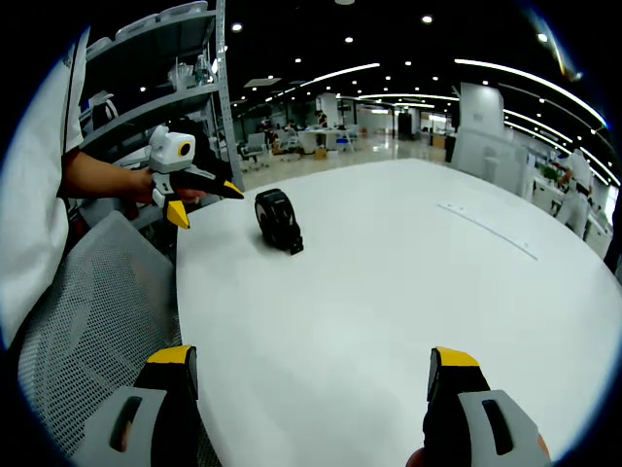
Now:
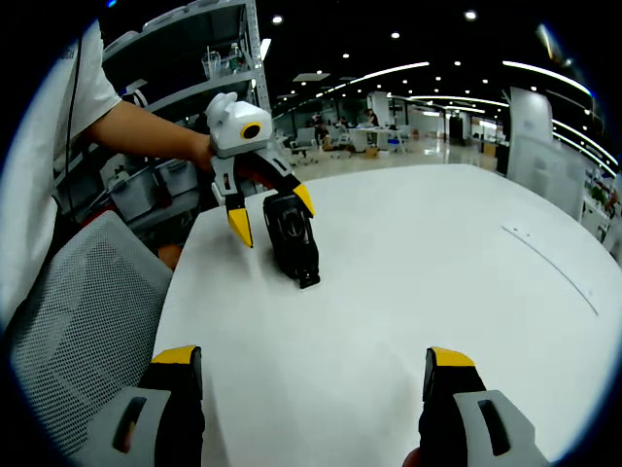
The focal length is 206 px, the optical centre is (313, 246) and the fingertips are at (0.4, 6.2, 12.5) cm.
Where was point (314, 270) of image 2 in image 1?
[298, 243]
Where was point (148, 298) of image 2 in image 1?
[156, 288]
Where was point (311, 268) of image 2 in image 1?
[296, 242]
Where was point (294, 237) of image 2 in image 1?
[286, 218]
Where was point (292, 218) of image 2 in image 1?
[282, 205]
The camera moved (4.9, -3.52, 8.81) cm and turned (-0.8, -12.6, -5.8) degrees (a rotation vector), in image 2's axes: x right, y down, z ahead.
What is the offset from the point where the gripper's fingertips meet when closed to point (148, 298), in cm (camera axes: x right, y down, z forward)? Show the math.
Same point in image 1: (156, 288)
Lens distortion: too large to triangulate
Depth ≈ 22.5 cm
Right of the camera ≈ -24.4 cm
Down from the camera ≈ 7.6 cm
From the fingertips = (right, down, depth) - fingertips = (-24.4, 7.6, 22.5) - (0.4, 6.2, 12.5) = (-24.8, 1.4, 10.0) cm
Between the fingers? no
